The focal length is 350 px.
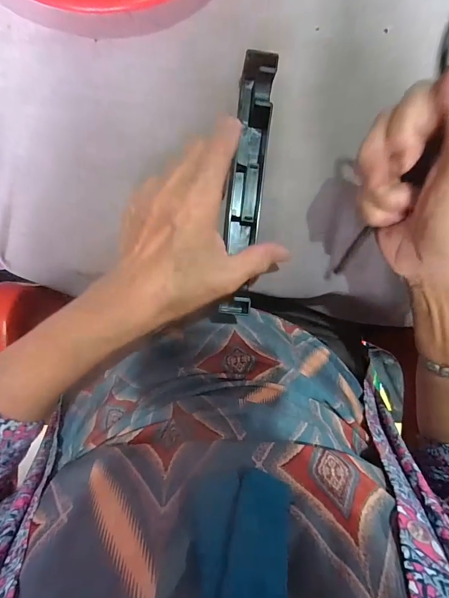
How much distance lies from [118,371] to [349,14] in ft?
1.179

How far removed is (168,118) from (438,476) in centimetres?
36.9

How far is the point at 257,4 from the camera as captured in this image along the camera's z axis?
29.0 cm

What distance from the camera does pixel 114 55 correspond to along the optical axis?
28.9 centimetres

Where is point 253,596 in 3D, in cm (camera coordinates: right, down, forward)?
(1.2, 12.2, 14.1)

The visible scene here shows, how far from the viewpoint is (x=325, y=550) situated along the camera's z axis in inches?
6.57

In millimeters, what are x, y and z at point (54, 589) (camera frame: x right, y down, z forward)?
(-72, 124, 145)

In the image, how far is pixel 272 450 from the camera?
0.706 ft

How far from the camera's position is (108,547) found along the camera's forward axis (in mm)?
159

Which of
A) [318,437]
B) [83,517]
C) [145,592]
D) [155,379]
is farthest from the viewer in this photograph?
[155,379]

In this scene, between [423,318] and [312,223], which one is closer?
[423,318]

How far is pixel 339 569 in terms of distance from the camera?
0.522 feet

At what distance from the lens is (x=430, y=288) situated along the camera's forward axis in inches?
8.86

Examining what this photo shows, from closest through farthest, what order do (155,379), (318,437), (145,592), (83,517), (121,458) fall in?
(145,592) → (83,517) → (121,458) → (318,437) → (155,379)

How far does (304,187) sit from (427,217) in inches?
4.80

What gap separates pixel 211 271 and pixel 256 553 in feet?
0.517

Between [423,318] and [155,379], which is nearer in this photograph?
[423,318]

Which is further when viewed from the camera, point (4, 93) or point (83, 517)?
point (4, 93)

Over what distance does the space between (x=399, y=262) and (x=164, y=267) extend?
154mm

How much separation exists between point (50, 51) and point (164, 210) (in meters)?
0.185

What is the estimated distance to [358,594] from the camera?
150 mm

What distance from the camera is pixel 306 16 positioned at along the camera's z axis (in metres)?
0.295

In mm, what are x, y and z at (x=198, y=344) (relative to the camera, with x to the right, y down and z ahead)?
(-23, 40, 306)
